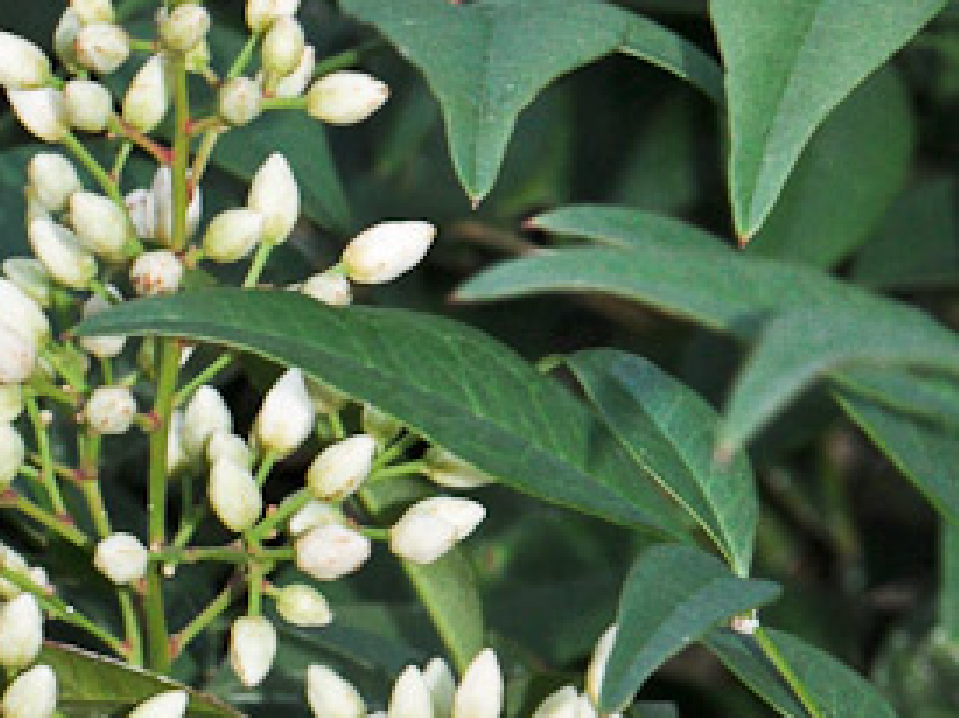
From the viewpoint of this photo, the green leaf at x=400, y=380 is 0.328 m away.
